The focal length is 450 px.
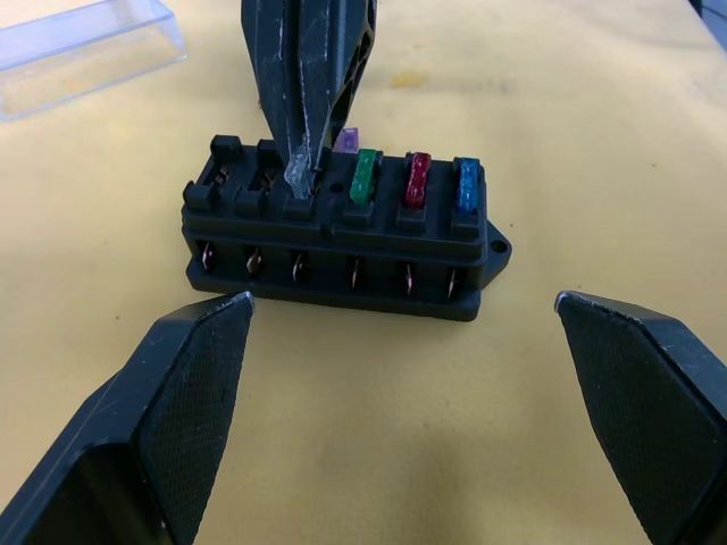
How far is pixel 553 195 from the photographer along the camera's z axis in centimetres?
17.4

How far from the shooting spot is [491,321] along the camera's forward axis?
14.1 centimetres

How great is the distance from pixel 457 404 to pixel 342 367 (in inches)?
1.36

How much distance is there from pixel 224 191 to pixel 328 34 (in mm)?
55

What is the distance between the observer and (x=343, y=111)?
0.138 metres

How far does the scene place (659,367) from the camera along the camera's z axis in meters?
0.068

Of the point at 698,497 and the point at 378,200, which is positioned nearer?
the point at 698,497

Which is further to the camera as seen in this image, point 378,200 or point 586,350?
point 378,200

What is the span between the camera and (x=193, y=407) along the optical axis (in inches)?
2.68

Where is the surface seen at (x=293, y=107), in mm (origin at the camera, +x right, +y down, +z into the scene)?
(-19, -46, 124)

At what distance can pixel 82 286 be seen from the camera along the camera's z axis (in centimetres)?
15.4

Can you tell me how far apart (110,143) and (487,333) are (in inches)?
7.13

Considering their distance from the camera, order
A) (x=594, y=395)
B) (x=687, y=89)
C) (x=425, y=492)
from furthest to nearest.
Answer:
(x=687, y=89) > (x=425, y=492) > (x=594, y=395)

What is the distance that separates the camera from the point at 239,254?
0.141 metres

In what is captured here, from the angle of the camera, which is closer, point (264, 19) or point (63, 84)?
point (264, 19)

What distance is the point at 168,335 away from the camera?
0.070 metres

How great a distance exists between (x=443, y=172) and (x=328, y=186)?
1.42 inches

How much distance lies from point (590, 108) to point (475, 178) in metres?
0.120

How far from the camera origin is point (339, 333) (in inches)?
5.58

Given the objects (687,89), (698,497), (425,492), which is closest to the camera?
(698,497)

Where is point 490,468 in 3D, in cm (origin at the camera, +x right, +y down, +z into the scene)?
(3.1, 4.9, 11.2)

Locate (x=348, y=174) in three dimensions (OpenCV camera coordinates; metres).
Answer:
(-0.005, -0.031, 0.141)
